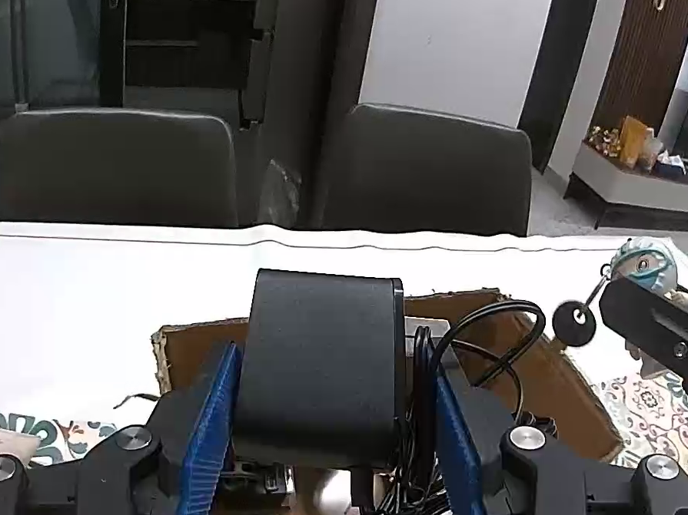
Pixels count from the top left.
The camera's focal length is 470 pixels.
(1) Tell me whether the dark grey power adapter near (x=324, y=371) has to head closer to the camera or farther from the camera to reach the brown cardboard box near (x=554, y=388).
Solution: Farther.
(2) Which way must the brown cardboard box near (x=554, y=388) move to reach the dark grey power adapter near (x=324, y=371), left or right?
Solution: Left.
(3) Does the dark grey power adapter near (x=324, y=371) measure under 2cm across? Reply YES or NO.
Solution: NO.
